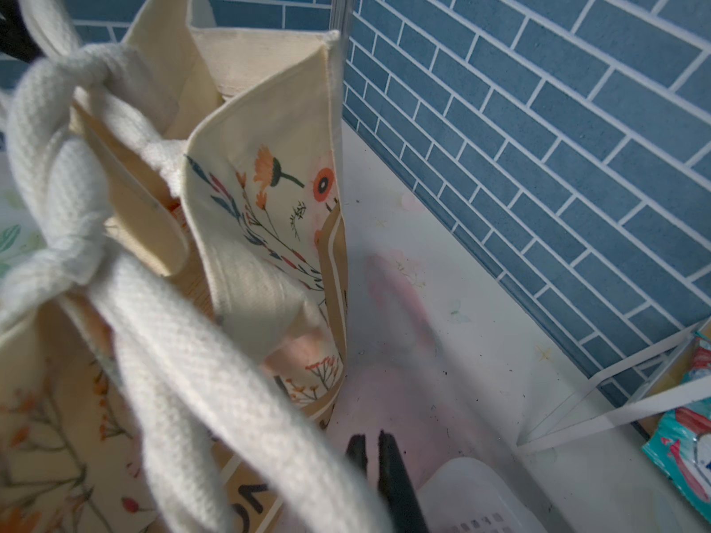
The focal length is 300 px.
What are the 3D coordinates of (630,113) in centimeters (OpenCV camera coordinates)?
(31.4, -16.3, 33.6)

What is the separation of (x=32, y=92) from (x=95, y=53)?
0.040 m

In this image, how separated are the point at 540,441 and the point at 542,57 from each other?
1.454 ft

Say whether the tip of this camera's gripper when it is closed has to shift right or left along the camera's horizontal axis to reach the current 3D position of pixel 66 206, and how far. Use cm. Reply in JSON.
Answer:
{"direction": "left", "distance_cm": 6.2}

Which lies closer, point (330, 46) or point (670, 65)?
point (330, 46)

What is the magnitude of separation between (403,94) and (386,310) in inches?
16.05

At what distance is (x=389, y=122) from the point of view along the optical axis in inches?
25.34

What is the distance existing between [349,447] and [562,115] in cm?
46.9

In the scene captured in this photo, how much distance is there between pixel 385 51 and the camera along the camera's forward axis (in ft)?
1.964

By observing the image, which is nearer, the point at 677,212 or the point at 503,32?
the point at 677,212

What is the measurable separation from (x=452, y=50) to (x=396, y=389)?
1.615 feet

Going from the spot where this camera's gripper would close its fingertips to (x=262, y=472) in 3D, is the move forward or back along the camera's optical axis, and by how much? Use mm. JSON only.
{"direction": "back", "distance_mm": 37}

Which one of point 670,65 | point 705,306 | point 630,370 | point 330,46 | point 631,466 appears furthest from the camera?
point 630,370

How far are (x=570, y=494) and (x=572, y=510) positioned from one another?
0.015m

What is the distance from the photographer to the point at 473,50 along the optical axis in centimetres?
45.9

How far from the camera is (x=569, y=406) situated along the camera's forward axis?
402 millimetres

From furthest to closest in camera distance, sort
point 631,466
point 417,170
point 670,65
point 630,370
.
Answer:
1. point 417,170
2. point 630,370
3. point 631,466
4. point 670,65

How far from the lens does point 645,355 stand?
383mm

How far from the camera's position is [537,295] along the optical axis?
490 mm

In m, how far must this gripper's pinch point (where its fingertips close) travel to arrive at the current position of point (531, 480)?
0.367

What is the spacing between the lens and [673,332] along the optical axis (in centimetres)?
35.8

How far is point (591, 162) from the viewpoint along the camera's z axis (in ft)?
1.240

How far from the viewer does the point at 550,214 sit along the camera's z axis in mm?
436

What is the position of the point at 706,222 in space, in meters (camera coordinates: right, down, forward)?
(0.380, -0.045, 0.310)

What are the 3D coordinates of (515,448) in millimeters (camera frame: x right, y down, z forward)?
(198, 210, 354)

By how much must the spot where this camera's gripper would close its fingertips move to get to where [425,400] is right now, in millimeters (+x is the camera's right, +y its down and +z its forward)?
(84, 103, 273)

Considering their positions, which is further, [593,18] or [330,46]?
[593,18]
